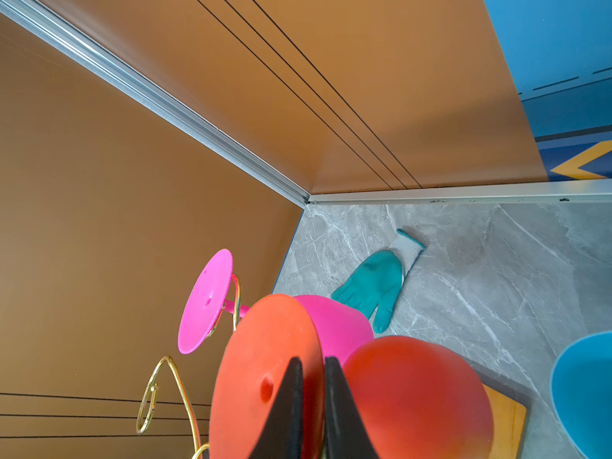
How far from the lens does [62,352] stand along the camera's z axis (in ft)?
1.844

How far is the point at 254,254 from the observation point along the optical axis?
78.9 centimetres

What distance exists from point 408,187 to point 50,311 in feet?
2.562

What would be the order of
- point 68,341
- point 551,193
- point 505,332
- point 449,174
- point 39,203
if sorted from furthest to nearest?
1. point 68,341
2. point 39,203
3. point 449,174
4. point 551,193
5. point 505,332

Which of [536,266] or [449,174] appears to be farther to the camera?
[449,174]

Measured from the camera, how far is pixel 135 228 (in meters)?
0.616

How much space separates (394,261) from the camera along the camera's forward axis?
475mm

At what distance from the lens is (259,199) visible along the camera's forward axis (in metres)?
0.788

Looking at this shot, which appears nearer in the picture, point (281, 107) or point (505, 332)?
point (505, 332)

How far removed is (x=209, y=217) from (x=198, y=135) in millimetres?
199

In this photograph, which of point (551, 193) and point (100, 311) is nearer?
point (551, 193)

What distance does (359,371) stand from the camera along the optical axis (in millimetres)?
156

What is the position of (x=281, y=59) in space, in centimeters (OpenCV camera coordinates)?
(-3.6, -23.2, 37.2)

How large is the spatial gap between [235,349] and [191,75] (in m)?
0.530

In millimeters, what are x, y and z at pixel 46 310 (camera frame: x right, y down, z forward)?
(-520, 152, 542)

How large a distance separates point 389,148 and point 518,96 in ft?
0.662

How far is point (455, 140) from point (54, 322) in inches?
32.08

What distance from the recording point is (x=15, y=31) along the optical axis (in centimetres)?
48.5

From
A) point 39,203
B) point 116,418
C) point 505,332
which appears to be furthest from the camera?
point 116,418

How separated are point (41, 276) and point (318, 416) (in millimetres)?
696

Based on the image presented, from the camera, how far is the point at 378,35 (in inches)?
11.16

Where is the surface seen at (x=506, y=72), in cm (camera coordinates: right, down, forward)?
(21.2, -15.6, 26.3)

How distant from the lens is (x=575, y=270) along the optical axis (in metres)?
0.303
